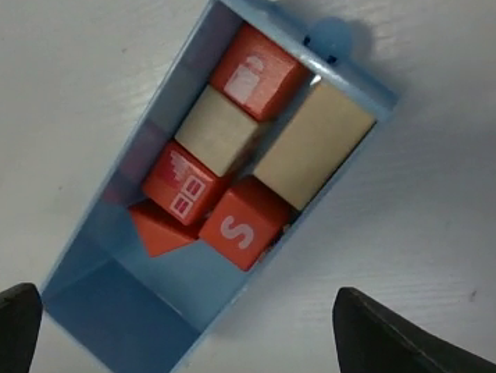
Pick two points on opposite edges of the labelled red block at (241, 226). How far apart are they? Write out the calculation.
Physical size ≈ 3.7 cm
Edge pixels: (221, 252), (270, 190)
Size in pixels = √((270 - 221)² + (252 - 190)²) = 79 px
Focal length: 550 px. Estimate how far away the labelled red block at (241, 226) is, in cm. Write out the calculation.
Depth = focal length · physical size / size in pixels = 550 · 3.7 / 79 = 25.8 cm
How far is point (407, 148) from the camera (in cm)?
24.4
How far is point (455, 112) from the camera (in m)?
0.23
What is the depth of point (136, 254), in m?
0.30
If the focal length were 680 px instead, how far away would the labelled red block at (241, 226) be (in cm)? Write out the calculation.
Depth = focal length · physical size / size in pixels = 680 · 3.7 / 79 = 31.8 cm
